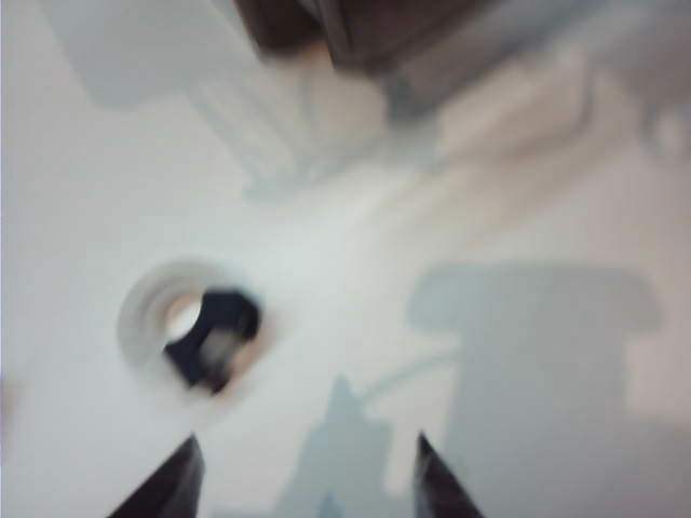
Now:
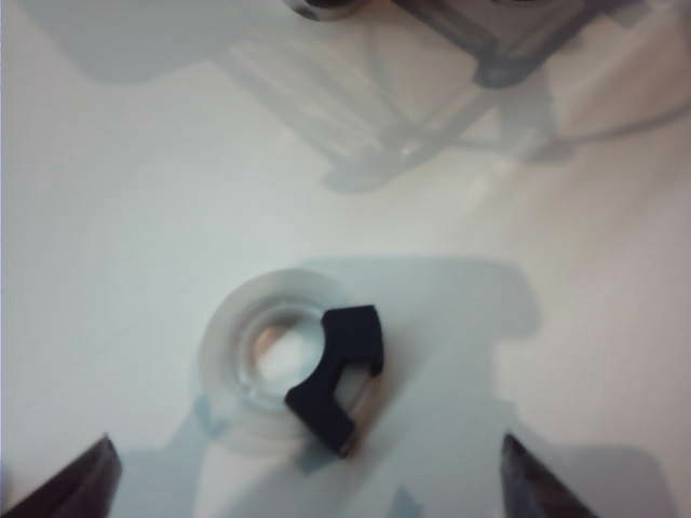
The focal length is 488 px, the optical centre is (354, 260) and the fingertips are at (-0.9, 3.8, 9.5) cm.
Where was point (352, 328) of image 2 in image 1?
[223, 301]
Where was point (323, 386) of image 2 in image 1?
[192, 341]
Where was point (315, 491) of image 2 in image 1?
[188, 416]
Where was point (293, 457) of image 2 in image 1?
[177, 391]
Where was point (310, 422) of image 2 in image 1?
[181, 366]
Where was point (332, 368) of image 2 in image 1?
[203, 329]
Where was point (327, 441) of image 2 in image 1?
[190, 379]
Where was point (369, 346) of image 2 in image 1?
[232, 315]
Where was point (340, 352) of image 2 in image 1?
[210, 317]
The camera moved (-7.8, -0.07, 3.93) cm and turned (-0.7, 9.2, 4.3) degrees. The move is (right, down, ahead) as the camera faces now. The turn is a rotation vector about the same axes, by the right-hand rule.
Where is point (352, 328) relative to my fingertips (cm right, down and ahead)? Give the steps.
Same point in image 1: (223, 301)
Lens distortion: small
Without the rotation = (223, 301) rotated by (0.7, -9.2, -4.3) degrees = (138, 311)
Parallax in x = 138 − 352 = -214 px
Pixels from centre = 138 − 354 = -216 px
Depth = (focal length × move right − pixels from centre × move ahead) / parallax = (488 × (-7.8) − (-216) × 3.93) / (-214) = (-3806.4 − (-848.88)) / (-214) = -2957.52 / (-214) = 13.8 cm
Right of the camera = (x − centre x) × depth / focal length = (352 − 354) × 13.8 / 488 = -0.1 cm
Down from the camera = (y − centre y) × depth / focal length = (328 − 260) × 13.8 / 488 = 1.9 cm
Offset = (right, down, depth) − fingertips = (-0.1, 1.9, 13.8) − (-0.9, 3.8, 9.5) = (0.8, -1.9, 4.3) cm
If I closed now, would that point be between the fingertips? no
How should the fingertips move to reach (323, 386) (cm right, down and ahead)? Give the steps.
Same point in image 1: (192, 341)
Lens distortion: small
Without the rotation = (192, 341) rotated by (0.7, -9.2, -4.3) degrees = (107, 356)
Parallax in x = 107 − 323 = -216 px
Pixels from centre = 107 − 354 = -247 px
Depth = (focal length × move right − pixels from centre × move ahead) / parallax = (488 × (-7.8) − (-247) × 3.93) / (-216) = (-3806.4 − (-970.71)) / (-216) = -2835.69 / (-216) = 13.1 cm
Right of the camera = (x − centre x) × depth / focal length = (323 − 354) × 13.1 / 488 = -0.8 cm
Down from the camera = (y − centre y) × depth / focal length = (386 − 260) × 13.1 / 488 = 3.4 cm
Offset = (right, down, depth) − fingertips = (-0.8, 3.4, 13.1) − (-0.9, 3.8, 9.5) = (0.1, -0.4, 3.6) cm
If I closed now, would that point be between the fingertips? no
